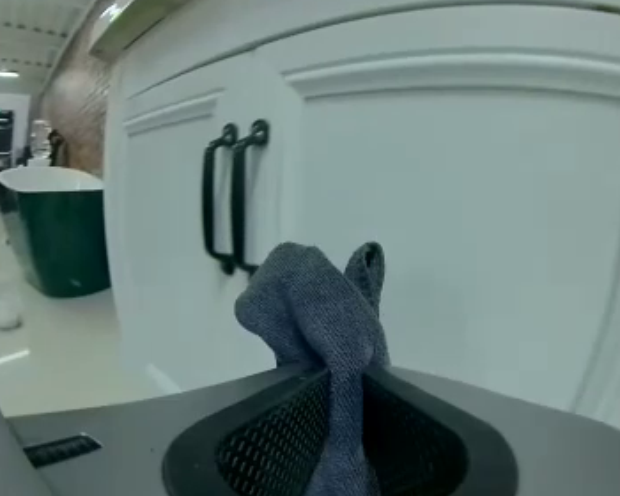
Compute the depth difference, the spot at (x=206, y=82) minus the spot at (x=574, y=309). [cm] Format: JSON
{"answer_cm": 11.9}
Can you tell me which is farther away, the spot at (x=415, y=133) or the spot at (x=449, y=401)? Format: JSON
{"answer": "spot at (x=415, y=133)"}
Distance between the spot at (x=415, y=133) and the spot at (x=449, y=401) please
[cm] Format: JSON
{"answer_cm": 12.8}
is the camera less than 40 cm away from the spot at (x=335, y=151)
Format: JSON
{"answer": true}
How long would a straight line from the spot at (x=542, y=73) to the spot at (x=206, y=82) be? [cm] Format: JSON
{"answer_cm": 25.8}
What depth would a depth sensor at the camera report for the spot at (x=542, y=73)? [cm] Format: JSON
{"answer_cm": 8.6}
